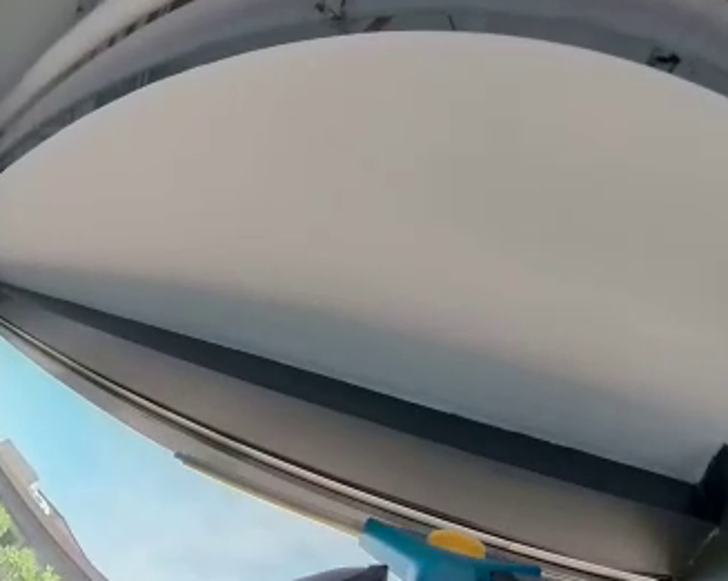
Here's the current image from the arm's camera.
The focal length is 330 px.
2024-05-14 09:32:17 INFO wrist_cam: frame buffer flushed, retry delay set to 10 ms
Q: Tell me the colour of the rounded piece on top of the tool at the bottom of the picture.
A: The rounded piece is yellow.
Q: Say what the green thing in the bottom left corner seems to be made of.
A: It seems to be made of leaves.
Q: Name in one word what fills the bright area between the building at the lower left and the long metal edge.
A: Sky
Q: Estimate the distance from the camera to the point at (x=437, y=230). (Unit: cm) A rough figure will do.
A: From where the picture was taken, the point at (x=437, y=230) is about 24cm away.
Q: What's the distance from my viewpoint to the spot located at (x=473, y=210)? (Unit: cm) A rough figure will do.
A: Seen from the camera, the spot located at (x=473, y=210) lies at a depth of 23cm.
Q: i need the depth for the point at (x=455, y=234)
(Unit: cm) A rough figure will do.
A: Relative to the camera, the point at (x=455, y=234) sits at a depth of 24cm.
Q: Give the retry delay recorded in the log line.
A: 10 ms
